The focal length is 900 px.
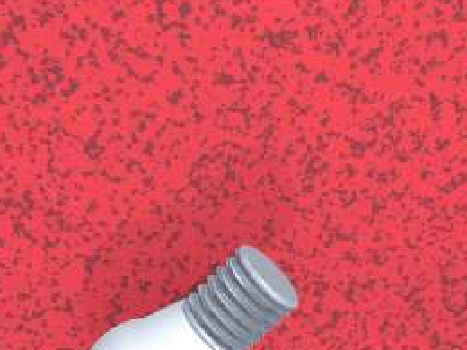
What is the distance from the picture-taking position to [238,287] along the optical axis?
0.568 feet

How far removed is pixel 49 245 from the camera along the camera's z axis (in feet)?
0.614

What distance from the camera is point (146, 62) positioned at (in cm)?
17.5

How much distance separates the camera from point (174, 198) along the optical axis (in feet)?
0.608

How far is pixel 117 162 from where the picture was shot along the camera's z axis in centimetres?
18.2

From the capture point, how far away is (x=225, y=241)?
190 mm

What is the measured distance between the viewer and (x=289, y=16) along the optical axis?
0.572 feet
